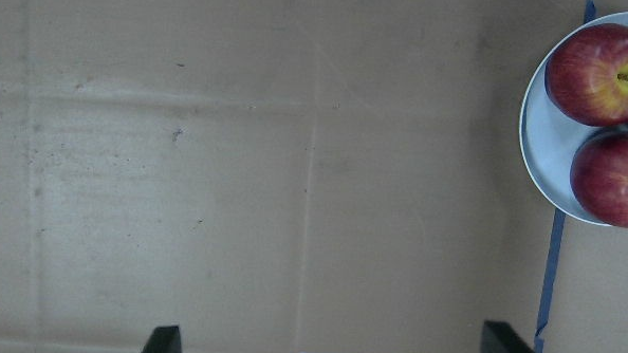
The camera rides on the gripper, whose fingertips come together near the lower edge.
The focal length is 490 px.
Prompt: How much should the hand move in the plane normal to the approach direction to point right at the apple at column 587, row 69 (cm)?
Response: right: 20.2 cm / up: 10.3 cm

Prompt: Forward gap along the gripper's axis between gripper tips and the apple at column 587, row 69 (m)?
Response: approximately 0.211 m

